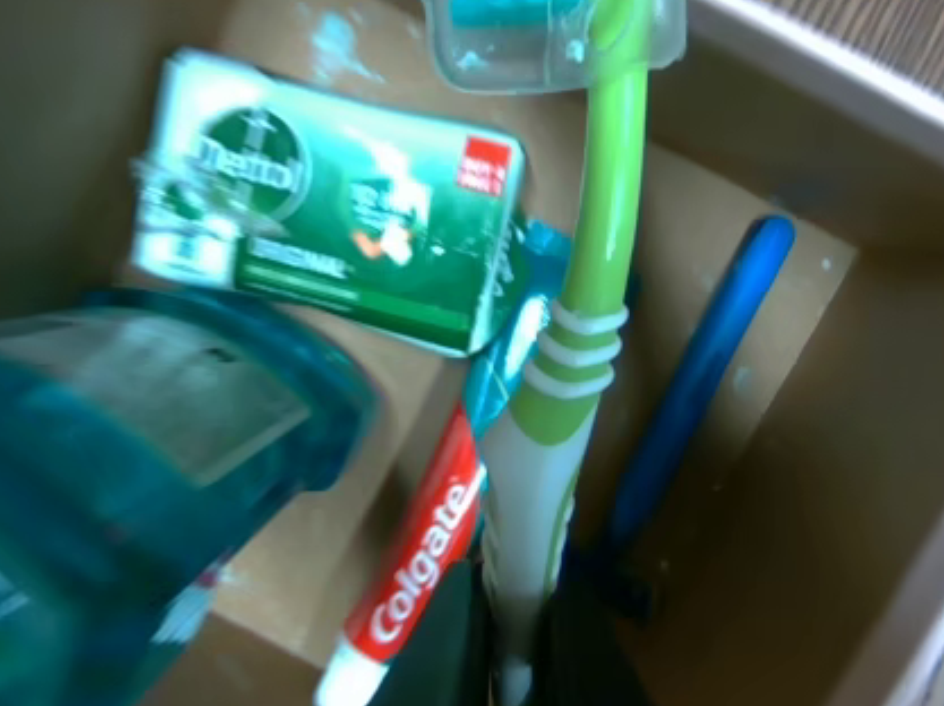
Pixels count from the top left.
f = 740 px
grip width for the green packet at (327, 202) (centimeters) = 4.9
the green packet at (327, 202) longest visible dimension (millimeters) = 89
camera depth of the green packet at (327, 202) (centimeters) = 17.2
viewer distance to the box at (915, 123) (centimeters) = 9.8
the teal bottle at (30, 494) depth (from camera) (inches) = 3.6
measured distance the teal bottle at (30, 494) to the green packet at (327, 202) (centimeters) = 9.7
